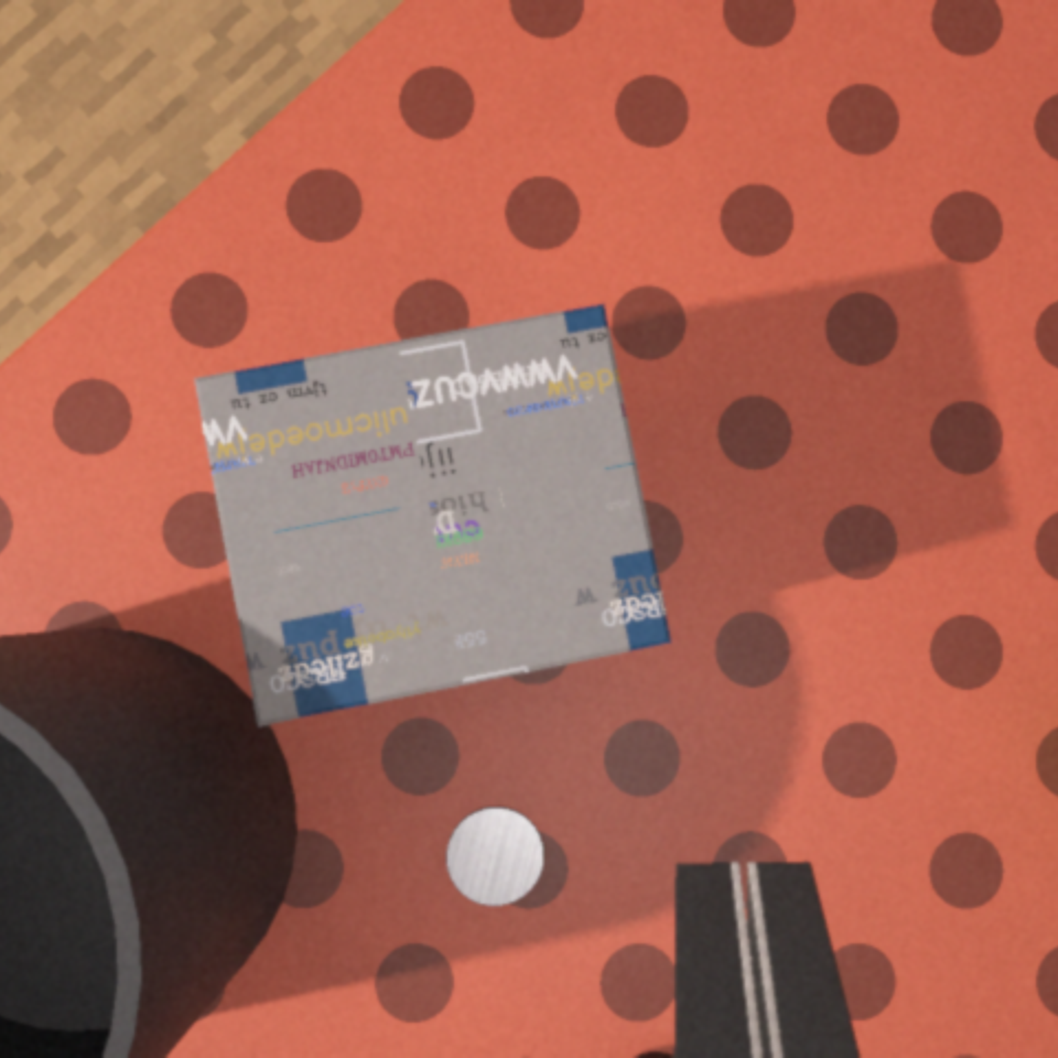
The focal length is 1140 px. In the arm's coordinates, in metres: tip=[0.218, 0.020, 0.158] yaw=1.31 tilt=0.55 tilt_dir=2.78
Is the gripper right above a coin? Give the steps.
Coin: pixel (494, 856)
Going straight down, the gripper lands at: (651, 752)
Gap right in the image ≈ -0.034 m
Gap up in the image ≈ -0.020 m
Image right, in the arm's axes = (cos(yaw), sin(yaw)) = (cos(1.31), sin(1.31)) = (0.258, 0.966)
Image up, in the arm's axes = (-sin(yaw), cos(yaw)) = (-0.966, 0.258)
Move = gap right × image right + gap up × image up = -0.034 × (0.258, 0.966) + (-0.020) × (-0.966, 0.258) = (0.011, -0.038) m
Target = tip + move = (0.218, 0.020) + (0.011, -0.038) = (0.229, -0.018) m
Length of the move = √(0.011² + (-0.038)²) = 0.040 m
Lined up (within 0.02 m)? 0.040 ≥ 0.02, so no
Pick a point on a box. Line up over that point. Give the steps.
Box: pixel (430, 512)
Going straight down, the gripper lands at: (651, 752)
Gap right in the image ≈ -0.039 m
Gap up in the image ≈ 0.049 m
Image right, in the arm's axes = (cos(yaw), sin(yaw)) = (cos(1.31), sin(1.31)) = (0.258, 0.966)
Image up, in the arm's axes = (-sin(yaw), cos(yaw)) = (-0.966, 0.258)
Move = gap right × image right + gap up × image up = -0.039 × (0.258, 0.966) + 0.049 × (-0.966, 0.258) = (-0.057, -0.025) m
Target = tip + move = (0.218, 0.020) + (-0.057, -0.025) = (0.161, -0.005) m
Length of the move = √((-0.057)² + (-0.025)²) = 0.062 m
Lined up already (within 0.02 m)? 0.062 ≥ 0.02, so no
